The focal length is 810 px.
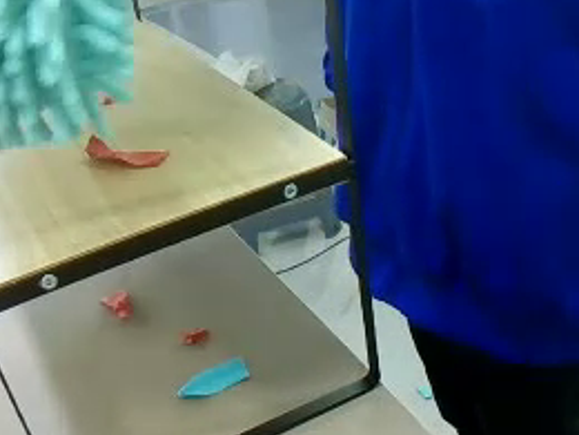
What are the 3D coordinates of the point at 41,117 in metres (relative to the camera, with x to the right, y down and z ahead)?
(-0.107, -0.044, 0.335)

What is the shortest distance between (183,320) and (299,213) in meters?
1.787

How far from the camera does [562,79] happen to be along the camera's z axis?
1.720 feet

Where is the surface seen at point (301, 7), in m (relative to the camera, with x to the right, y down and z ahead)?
(0.052, -1.034, 3.877)

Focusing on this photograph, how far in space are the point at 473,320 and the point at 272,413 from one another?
25.7cm

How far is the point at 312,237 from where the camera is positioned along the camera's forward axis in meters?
2.421

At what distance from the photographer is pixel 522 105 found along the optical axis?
551mm

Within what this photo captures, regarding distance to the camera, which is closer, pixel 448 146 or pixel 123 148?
pixel 123 148

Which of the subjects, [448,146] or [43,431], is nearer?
[43,431]

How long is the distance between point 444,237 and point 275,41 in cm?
292.6

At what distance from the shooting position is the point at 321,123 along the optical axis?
2.416m

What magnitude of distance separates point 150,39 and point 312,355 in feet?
0.987

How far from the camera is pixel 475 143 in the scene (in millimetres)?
587

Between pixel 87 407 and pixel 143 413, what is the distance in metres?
0.044

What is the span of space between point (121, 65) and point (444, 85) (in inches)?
12.22

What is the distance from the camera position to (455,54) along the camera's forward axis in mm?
566

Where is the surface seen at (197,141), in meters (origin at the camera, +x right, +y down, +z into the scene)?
(-0.054, -0.044, 0.465)

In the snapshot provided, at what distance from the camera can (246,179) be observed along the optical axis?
0.415 meters

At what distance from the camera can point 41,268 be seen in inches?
14.46

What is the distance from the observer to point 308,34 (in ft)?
11.503
